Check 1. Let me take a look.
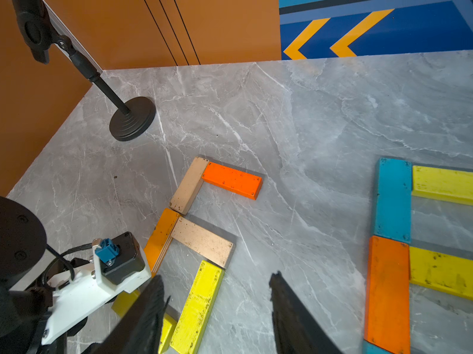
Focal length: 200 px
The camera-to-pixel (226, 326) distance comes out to 226 millimeters.
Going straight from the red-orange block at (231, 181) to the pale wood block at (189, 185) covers 69 millimeters.
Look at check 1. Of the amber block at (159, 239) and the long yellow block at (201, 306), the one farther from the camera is the amber block.
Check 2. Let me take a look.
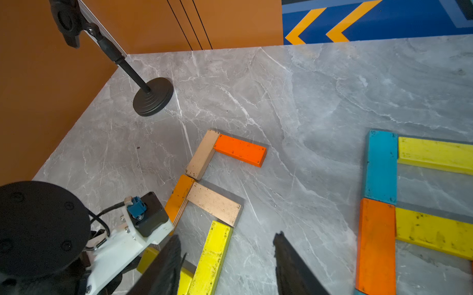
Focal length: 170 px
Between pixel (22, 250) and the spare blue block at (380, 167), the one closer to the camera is pixel (22, 250).
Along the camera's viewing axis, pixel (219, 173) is 296 millimeters out.
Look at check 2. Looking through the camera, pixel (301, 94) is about 322 millimeters away.
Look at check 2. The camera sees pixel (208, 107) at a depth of 375 millimeters.
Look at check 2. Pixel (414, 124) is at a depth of 248 millimeters.
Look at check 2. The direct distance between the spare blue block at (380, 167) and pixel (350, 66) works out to 187 millimeters.
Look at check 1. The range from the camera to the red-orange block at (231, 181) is 290 millimeters.
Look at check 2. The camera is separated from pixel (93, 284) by 159 millimeters.
